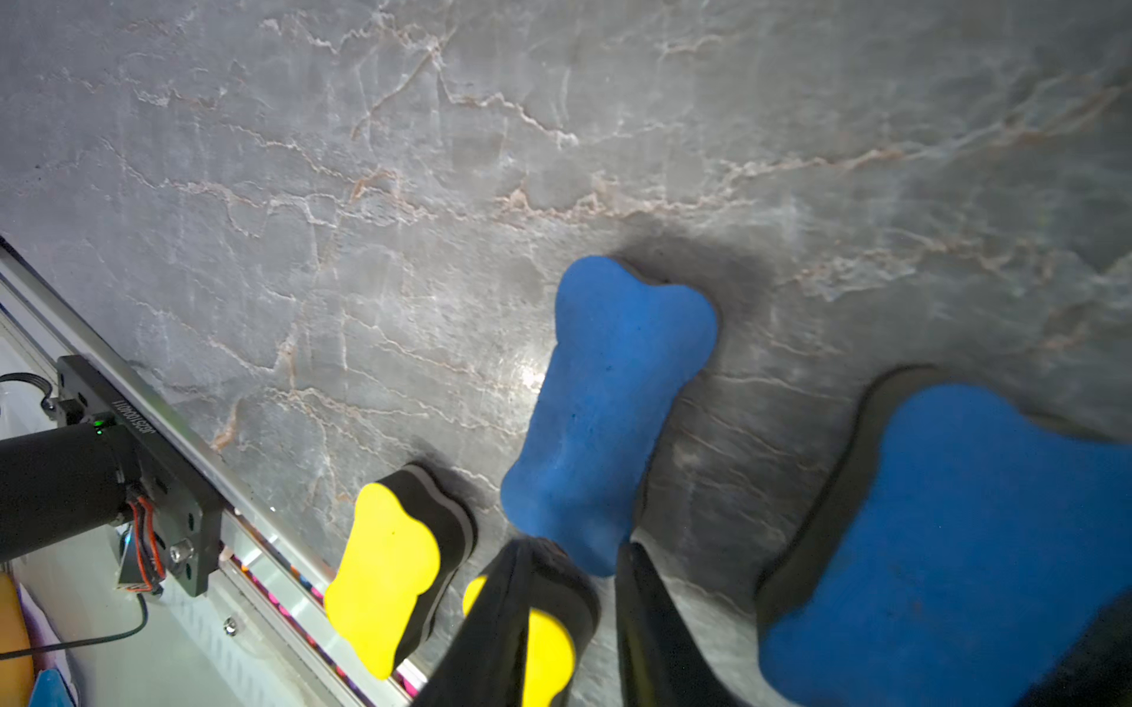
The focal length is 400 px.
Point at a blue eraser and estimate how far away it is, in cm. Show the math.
Location: (634, 332)
Edge pixels: (538, 536), (650, 285)
Size in the image = sqrt((650 - 538)^2 + (536 - 285)^2) = 275 px
True size: about 6.3 cm
Depth = focal length * true size / size in the image = 400 * 6.3 / 275 = 9.2 cm
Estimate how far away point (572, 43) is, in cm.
10.5
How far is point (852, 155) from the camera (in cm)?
8.3
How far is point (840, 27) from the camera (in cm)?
8.1
